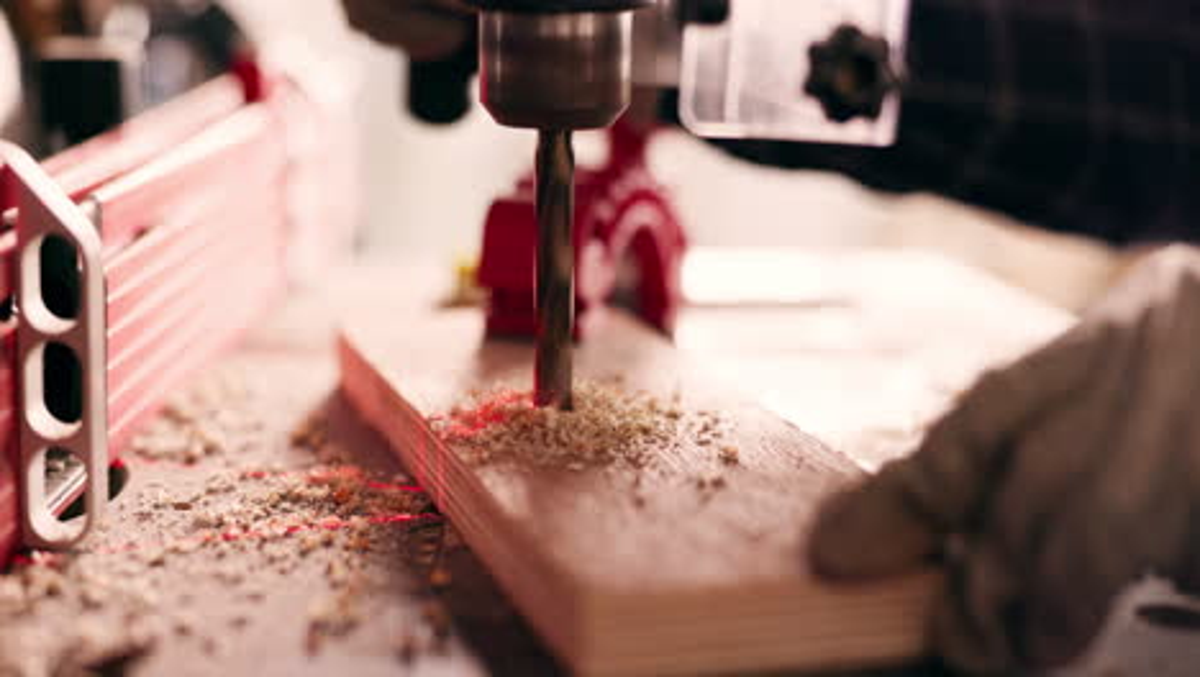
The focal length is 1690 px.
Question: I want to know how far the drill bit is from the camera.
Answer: 51 cm

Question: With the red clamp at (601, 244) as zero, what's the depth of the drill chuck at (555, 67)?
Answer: -17 cm

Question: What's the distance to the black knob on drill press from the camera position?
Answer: 60 cm

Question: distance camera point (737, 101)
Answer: 66 cm

